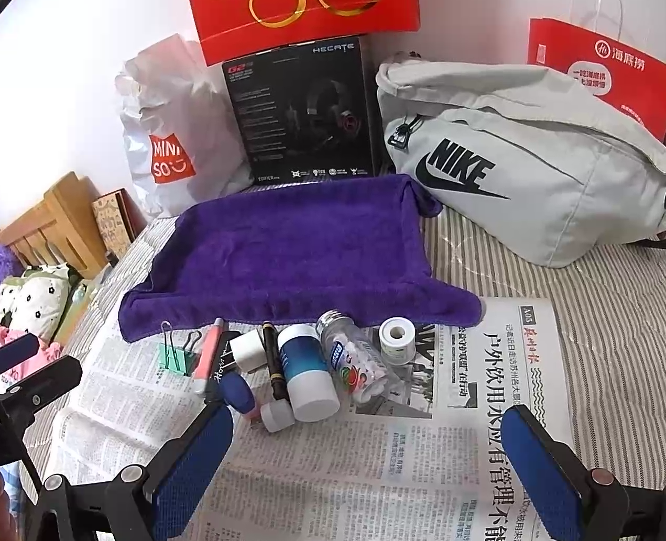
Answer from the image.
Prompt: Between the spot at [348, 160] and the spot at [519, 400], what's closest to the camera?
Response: the spot at [519, 400]

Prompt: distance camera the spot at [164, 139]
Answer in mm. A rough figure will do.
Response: 418 mm

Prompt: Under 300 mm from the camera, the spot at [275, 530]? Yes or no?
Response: yes

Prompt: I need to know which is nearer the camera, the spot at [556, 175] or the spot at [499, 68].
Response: the spot at [556, 175]

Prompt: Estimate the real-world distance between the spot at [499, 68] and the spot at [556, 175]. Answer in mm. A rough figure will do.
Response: 146 mm

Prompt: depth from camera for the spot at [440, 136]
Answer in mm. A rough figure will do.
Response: 355 mm

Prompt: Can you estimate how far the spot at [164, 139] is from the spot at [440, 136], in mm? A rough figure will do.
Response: 393 mm

